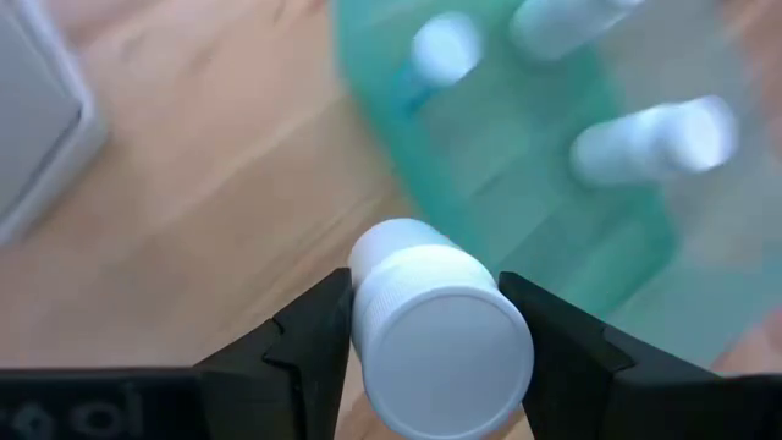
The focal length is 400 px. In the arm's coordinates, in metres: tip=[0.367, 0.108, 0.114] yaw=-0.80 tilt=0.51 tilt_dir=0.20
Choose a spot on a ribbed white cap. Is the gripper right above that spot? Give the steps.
Ribbed white cap: pixel (403, 287)
Where the gripper would land: (430, 292)
Error right in the image ≈ -0.016 m
Error up in the image ≈ 0.004 m
Image right, in the arm's axes = (cos(yaw), sin(yaw)) = (cos(-0.80), sin(-0.80)) = (0.697, -0.717)
Image up, in the arm's axes = (-sin(yaw), cos(yaw)) = (0.717, 0.697)
Move = error right × image right + error up × image up = -0.016 × (0.697, -0.717) + 0.004 × (0.717, 0.697) = (-0.008, 0.014) m
Target = tip + move = (0.367, 0.108) + (-0.008, 0.014) = (0.359, 0.122) m
Distance to move = √((-0.008)² + 0.014²) = 0.016 m
Lined up (within 0.02 m)? 0.016 < 0.02, so yes
